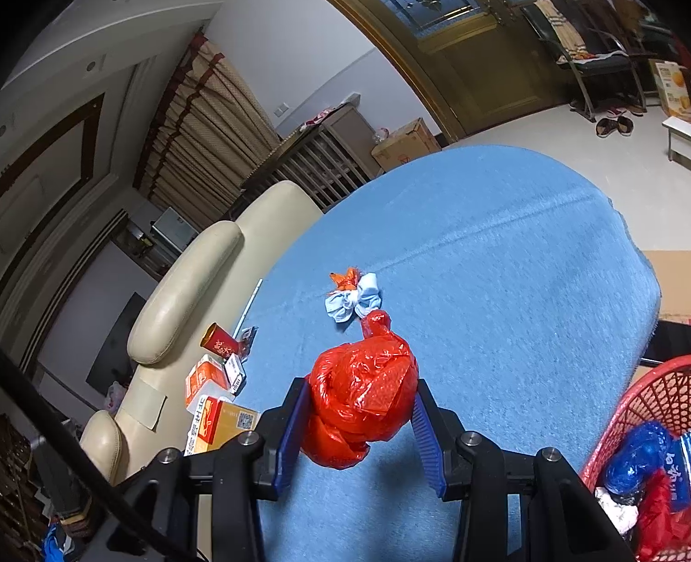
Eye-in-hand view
the point at [381, 380] further than 20 centimetres from cam
Answer yes or no.
Answer:
no
Please compute the straight-line distance between the point at [381, 380] and the point at [292, 337].
Answer:
roughly 40.6 centimetres
How far into the scene is the point at [579, 264], counting from the camera?
Answer:
roughly 20.1 centimetres
Taking the point at [435, 471] as the reference, how far behind it is the point at [292, 337] in depth?
Answer:
roughly 41.7 centimetres
